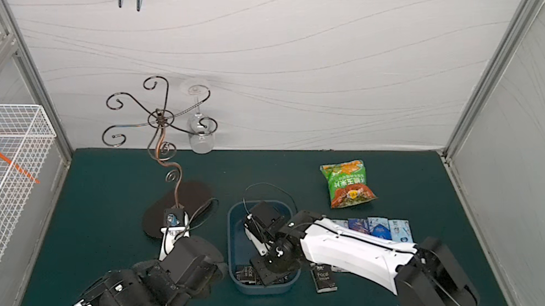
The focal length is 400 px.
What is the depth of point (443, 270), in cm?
52.5
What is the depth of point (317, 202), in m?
1.102
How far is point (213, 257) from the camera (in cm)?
54.3
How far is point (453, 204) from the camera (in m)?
1.127
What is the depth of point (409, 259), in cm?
53.8
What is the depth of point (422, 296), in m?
0.501
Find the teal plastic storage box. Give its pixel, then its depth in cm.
(241, 249), 101.2 cm
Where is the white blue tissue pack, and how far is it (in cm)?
(400, 229), 102.6 cm
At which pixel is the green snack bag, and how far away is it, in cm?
(347, 184), 109.7 cm
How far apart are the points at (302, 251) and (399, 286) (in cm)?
19.1
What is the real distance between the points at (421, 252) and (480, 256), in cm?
59.2
